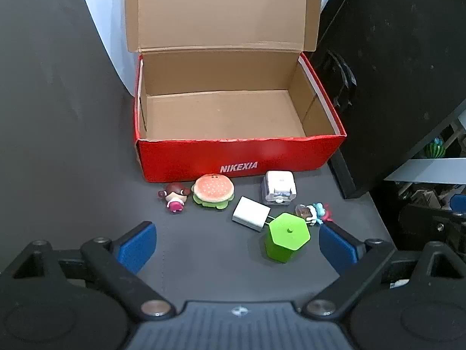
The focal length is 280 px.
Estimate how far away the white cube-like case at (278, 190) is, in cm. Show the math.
Real size ≈ 5.4 cm
Edges: (278, 170), (279, 204)
Size in the image = sqrt((279 - 278)^2 + (204 - 170)^2) = 34 px
Depth = focal length * real size / size in the image = 280 * 5.4 / 34 = 44.5 cm
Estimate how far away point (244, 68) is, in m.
0.55
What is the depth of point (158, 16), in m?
0.45
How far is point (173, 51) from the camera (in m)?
0.48
